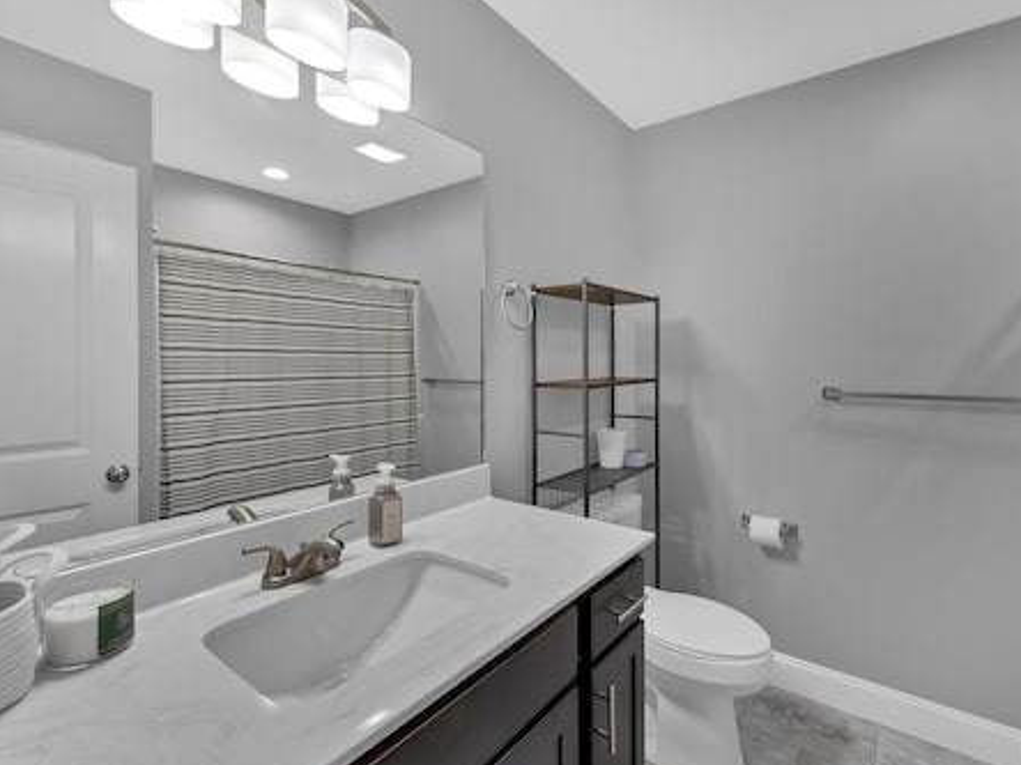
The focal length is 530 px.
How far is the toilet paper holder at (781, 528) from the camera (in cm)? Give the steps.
Edge pixels: (740, 520), (798, 530)
Physical size ≈ 23.2 cm
Apparent size = √((798 - 740)² + (530 - 520)²) = 59 px
Depth = focal length × physical size / apparent size = 530 × 23.2 / 59 = 208.4 cm
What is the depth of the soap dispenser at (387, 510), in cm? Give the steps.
Edge pixels: (385, 462), (385, 547)
Physical size ≈ 19.3 cm
Apparent size = 547 - 462 = 85 px
Depth = focal length × physical size / apparent size = 530 × 19.3 / 85 = 120.3 cm
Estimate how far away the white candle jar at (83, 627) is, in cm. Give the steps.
Edge pixels: (41, 625), (136, 625)
Physical size ≈ 13.0 cm
Apparent size = 136 - 41 = 95 px
Depth = focal length × physical size / apparent size = 530 × 13.0 / 95 = 72.5 cm
